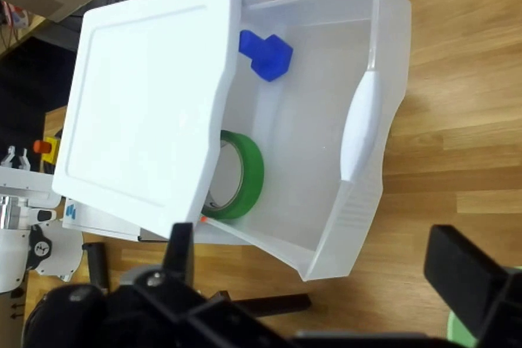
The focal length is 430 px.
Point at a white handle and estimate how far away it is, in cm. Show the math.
Pixel: (363, 115)
Edges: (350, 181), (373, 70)
Size in the image = sqrt((373 - 350)^2 + (181 - 70)^2) = 113 px
Physical size: about 8.7 cm
Depth = focal length * physical size / size in the image = 430 * 8.7 / 113 = 33.1 cm
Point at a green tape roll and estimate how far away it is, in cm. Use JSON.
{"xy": [230, 209], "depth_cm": 48.3}
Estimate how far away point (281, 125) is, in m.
0.484
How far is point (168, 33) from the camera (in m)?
0.507
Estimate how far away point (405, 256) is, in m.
0.586
